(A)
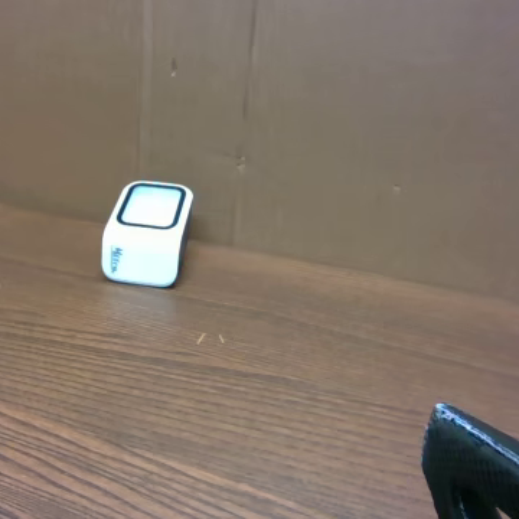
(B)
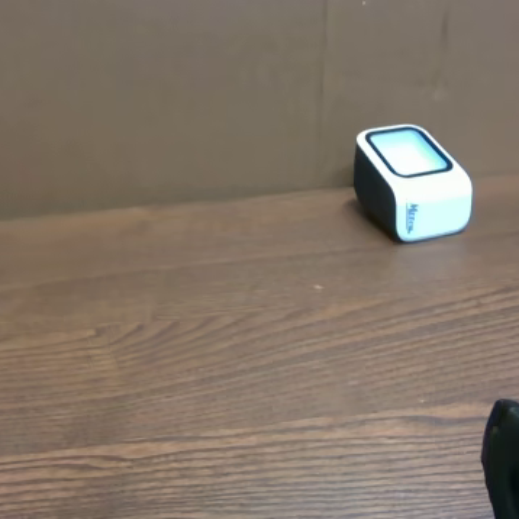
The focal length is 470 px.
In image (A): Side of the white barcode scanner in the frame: left.
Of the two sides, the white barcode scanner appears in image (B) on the right.
